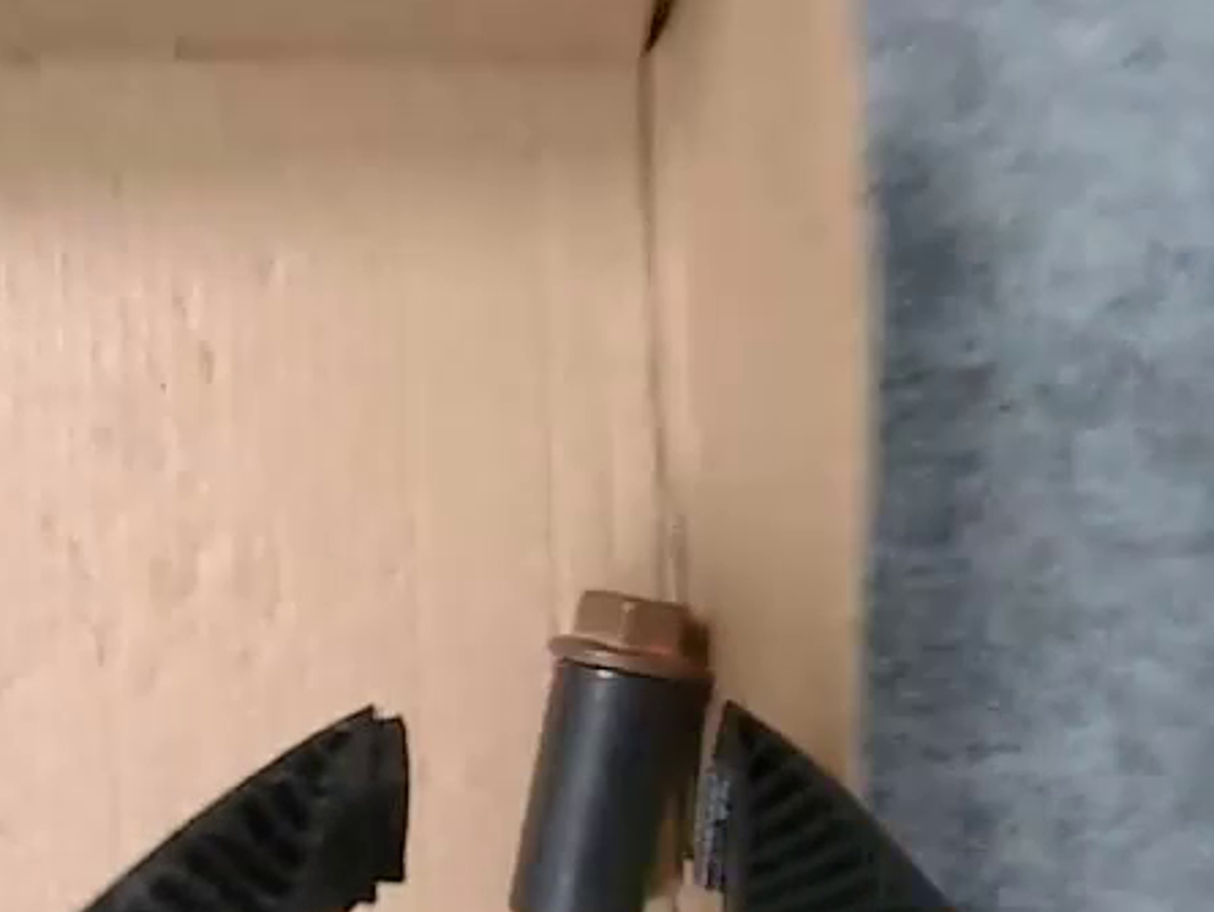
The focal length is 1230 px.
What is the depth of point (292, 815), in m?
0.115
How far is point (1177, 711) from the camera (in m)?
0.165
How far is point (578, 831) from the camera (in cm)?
16.3
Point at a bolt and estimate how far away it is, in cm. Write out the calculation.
Pixel: (619, 736)
Edge pixels: (515, 866), (647, 887)
Size in pixels = √((647 - 515)² + (887 - 866)²) = 134 px
Real size ≈ 1.8 cm
Distance = focal length · real size / size in pixels = 1230 · 1.8 / 134 = 16.5 cm
